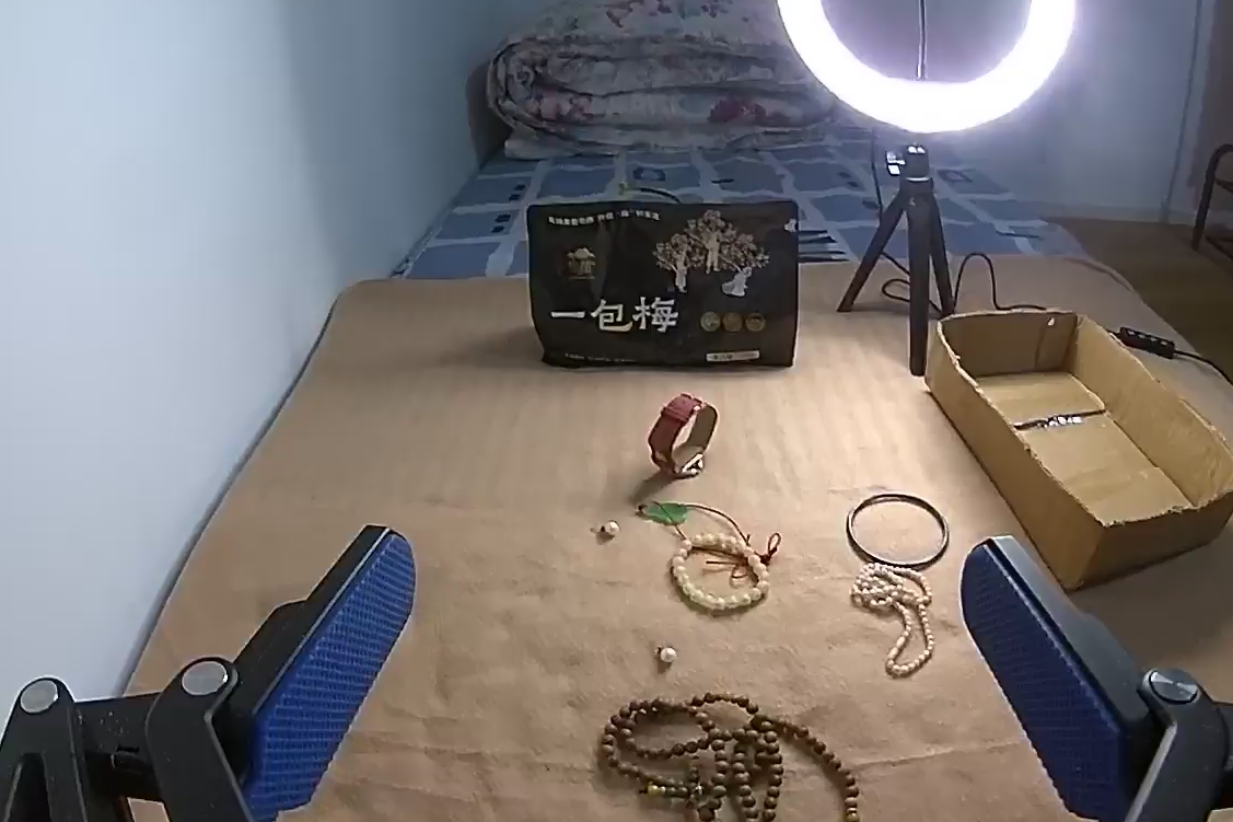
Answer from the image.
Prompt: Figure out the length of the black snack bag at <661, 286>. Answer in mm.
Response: I'd say 239 millimetres.

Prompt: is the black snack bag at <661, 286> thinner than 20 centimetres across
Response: Yes

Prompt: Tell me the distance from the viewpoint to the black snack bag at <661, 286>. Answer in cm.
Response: About 59 centimetres from the camera.

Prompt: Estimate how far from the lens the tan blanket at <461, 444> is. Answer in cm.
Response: About 51 centimetres.

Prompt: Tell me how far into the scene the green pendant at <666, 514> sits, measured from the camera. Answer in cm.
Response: 45 centimetres or so.

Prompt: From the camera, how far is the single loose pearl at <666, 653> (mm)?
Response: That's 347 millimetres.

